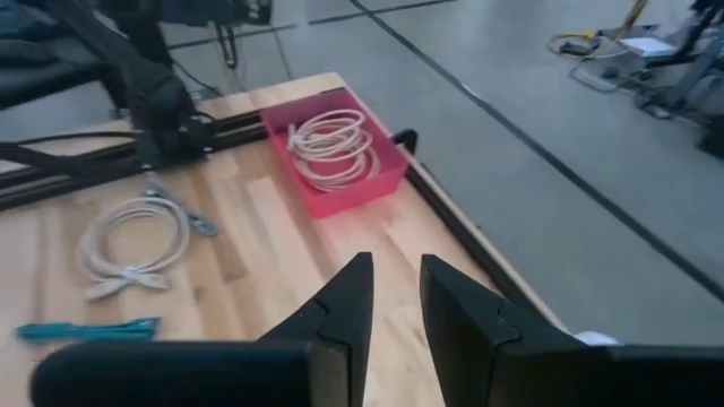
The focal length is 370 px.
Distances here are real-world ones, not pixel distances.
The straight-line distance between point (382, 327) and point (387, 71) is 2.52 m.
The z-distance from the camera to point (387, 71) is 2.74 m.
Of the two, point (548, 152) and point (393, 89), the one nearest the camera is point (548, 152).
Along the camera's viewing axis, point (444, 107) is 2.45 m out.
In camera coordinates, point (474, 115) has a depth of 2.41 m.
